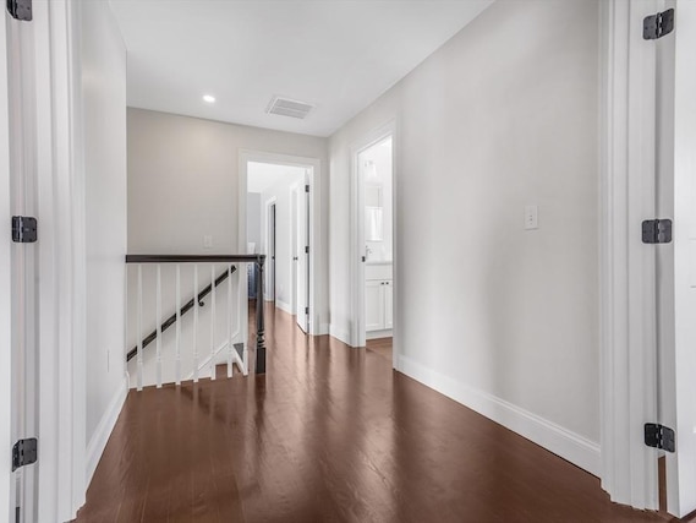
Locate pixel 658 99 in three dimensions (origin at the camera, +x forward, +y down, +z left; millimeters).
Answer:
(1255, -594, -1144)

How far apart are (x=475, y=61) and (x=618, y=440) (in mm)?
2130

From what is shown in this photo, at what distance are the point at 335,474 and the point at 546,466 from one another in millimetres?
968

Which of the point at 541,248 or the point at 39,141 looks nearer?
the point at 39,141

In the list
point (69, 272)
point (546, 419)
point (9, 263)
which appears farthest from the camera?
point (546, 419)

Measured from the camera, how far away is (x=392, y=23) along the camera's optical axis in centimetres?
221

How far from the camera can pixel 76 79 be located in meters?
1.37

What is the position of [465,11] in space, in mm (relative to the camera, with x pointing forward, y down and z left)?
(2091, -1508, -713)

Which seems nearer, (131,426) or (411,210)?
(131,426)

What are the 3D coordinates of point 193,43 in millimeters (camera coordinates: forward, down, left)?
(2447, -1511, 1066)

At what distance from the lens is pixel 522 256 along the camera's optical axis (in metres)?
1.87

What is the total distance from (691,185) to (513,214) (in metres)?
0.75

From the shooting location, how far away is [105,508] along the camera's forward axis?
136cm

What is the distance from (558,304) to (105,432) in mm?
2423

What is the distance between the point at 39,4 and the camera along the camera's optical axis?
1.22 meters

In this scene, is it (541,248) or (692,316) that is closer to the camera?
(692,316)

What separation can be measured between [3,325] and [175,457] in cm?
102

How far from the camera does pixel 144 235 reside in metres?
3.59

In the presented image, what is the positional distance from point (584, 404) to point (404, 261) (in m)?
1.61

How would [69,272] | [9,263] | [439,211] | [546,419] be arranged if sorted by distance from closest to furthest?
[9,263] → [69,272] → [546,419] → [439,211]

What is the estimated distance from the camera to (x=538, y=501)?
4.45 feet

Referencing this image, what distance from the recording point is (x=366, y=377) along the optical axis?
2796mm

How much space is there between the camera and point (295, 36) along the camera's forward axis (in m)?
2.36
